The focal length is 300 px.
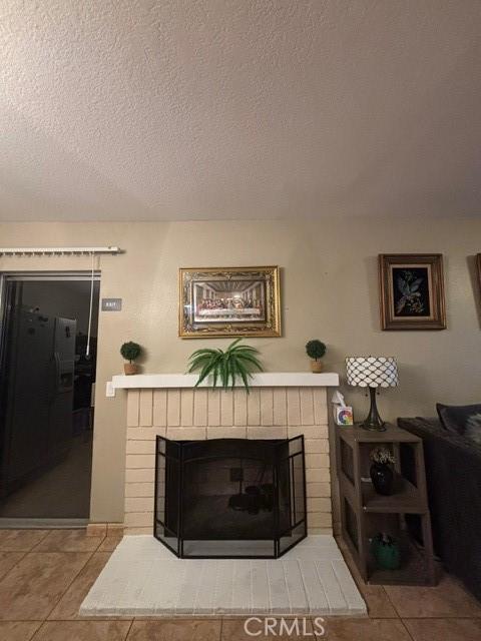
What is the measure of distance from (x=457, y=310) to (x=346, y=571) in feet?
6.57

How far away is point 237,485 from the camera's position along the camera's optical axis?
6.79ft

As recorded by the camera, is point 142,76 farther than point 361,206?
No

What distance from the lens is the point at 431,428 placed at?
197 cm

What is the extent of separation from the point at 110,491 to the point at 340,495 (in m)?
1.72

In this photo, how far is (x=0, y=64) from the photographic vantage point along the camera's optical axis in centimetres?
115

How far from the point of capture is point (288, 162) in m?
1.75

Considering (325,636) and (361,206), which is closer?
(325,636)

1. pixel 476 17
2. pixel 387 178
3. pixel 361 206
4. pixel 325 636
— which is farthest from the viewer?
pixel 361 206

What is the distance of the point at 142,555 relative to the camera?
6.34 ft

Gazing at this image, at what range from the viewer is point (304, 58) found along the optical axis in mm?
1144

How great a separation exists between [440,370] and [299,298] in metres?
1.22

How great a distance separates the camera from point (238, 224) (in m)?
2.48

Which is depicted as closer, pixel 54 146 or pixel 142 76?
pixel 142 76

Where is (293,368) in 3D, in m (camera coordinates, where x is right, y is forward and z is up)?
(0.41, 2.35, -0.37)

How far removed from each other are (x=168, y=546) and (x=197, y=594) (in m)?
0.47

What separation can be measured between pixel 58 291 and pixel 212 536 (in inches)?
87.1

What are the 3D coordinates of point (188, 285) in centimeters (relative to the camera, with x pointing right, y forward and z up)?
(-42, 241, 28)

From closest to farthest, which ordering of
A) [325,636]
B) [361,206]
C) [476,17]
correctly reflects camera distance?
[476,17], [325,636], [361,206]

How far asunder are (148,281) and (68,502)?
187cm

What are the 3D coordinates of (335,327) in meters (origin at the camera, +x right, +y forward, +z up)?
(0.75, 2.38, -0.05)

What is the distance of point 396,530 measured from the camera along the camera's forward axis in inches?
84.0

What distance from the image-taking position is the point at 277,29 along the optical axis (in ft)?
3.43
